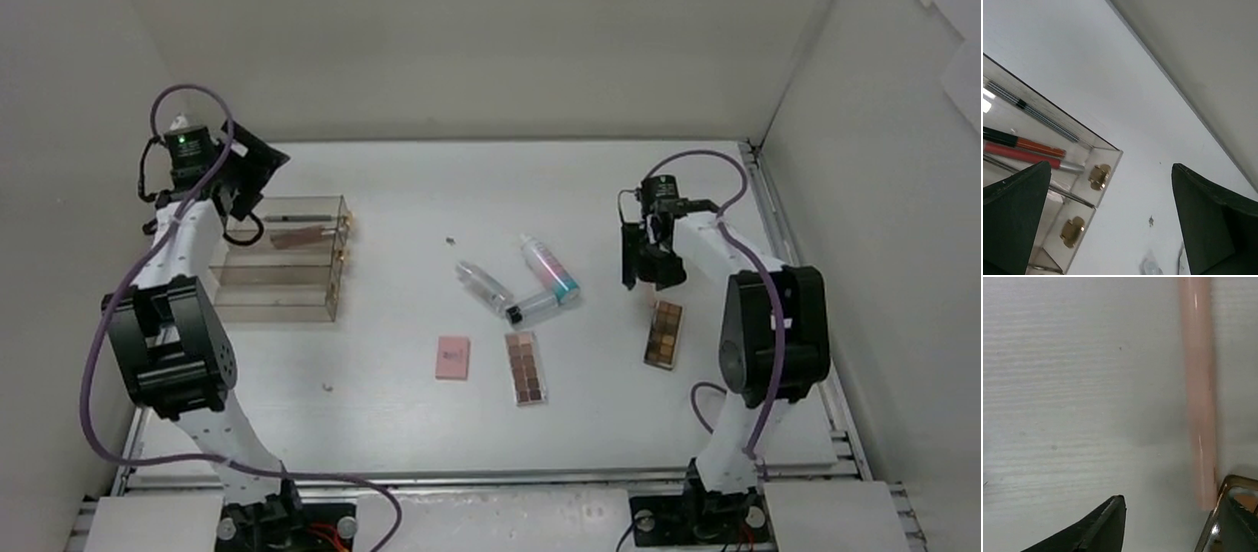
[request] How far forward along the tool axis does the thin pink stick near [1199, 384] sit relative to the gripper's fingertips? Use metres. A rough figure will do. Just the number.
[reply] 0.04
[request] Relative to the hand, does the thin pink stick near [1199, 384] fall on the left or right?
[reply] right
